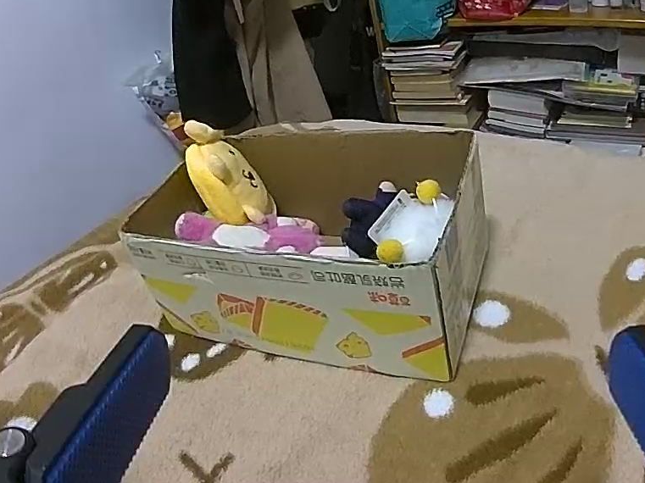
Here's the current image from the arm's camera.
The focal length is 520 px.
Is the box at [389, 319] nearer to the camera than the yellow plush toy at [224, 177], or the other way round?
The box.

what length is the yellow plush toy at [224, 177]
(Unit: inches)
3.8 inches.

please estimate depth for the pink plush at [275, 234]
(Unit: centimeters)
39.7 centimeters.

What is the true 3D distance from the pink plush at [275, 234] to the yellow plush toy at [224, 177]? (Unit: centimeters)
6.1 centimeters.

